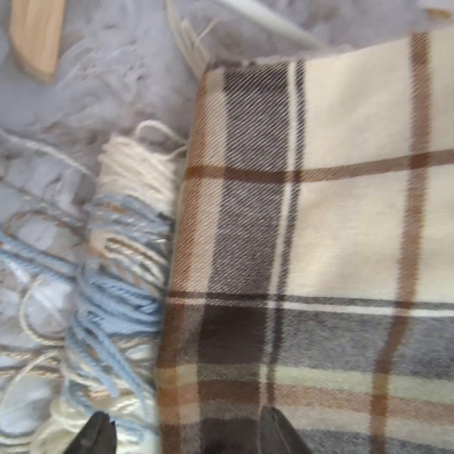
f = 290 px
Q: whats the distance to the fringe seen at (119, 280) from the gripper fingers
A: Distance from the claw tips to the fringe seen at (119, 280) is estimated at 0.117 meters.
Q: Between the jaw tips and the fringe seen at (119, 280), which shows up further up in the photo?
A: In the photo, the fringe seen at (119, 280) appears further up.
